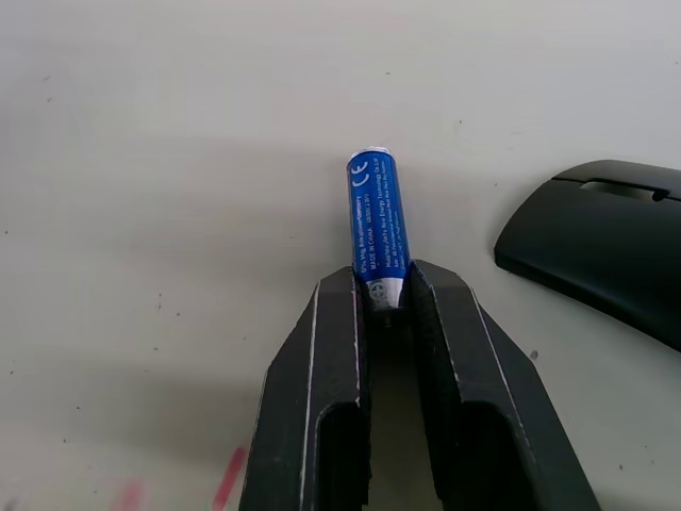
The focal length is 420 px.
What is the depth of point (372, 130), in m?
0.140
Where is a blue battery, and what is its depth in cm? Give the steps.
Pixel: (379, 233)
Opposite edges: (351, 230), (404, 226)
Size in the image = √((404 − 351)² + (230 − 226)²) = 53 px
True size ≈ 1.3 cm
Distance = focal length × true size ÷ size in the image = 420 × 1.3 ÷ 53 = 10.3 cm
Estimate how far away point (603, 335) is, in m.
0.095
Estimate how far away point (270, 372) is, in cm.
6.5
